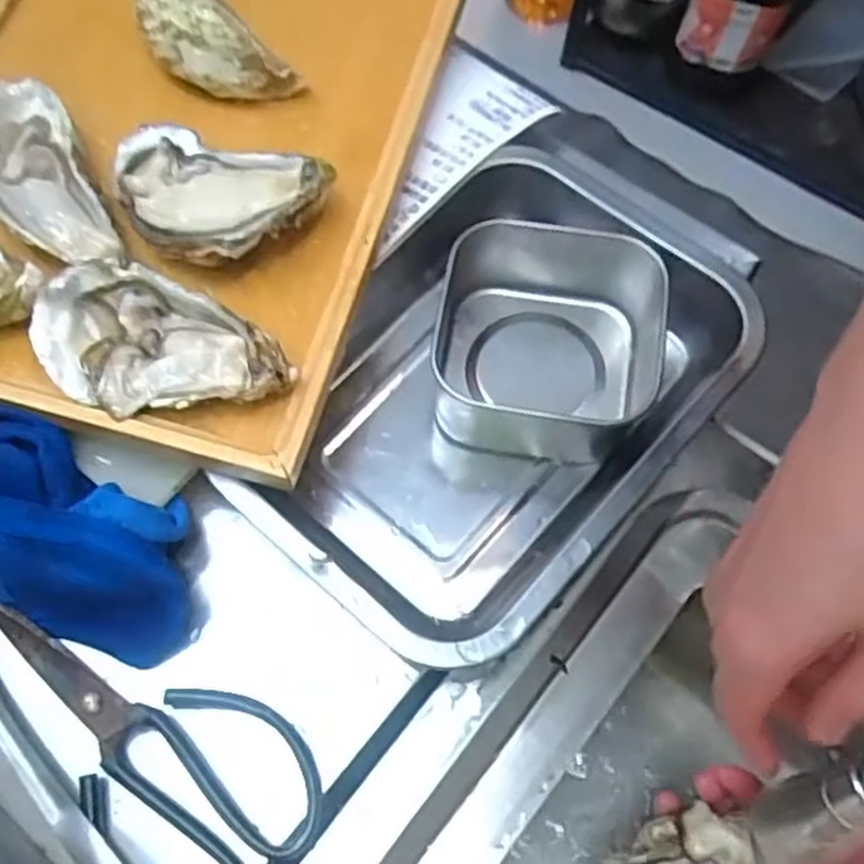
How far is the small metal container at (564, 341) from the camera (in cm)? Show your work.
Edge pixels: (550, 224), (550, 461)
True size ~ 12.1 cm
Size in pixels = 461 - 224 = 237 px
Focal length ~ 810 px
Depth = focal length * true size / size in pixels = 810 * 12.1 / 237 = 41.4 cm
